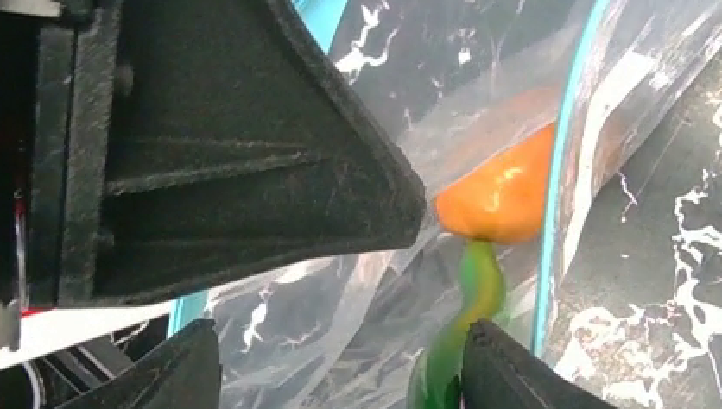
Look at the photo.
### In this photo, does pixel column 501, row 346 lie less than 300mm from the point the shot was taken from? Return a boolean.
true

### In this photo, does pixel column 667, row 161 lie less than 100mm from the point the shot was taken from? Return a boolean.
false

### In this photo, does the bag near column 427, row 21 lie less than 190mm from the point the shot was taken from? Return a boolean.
false

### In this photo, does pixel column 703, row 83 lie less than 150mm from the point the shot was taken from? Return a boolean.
false

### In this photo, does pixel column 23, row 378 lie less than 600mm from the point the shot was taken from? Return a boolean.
true

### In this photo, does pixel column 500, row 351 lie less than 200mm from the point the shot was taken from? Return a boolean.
true

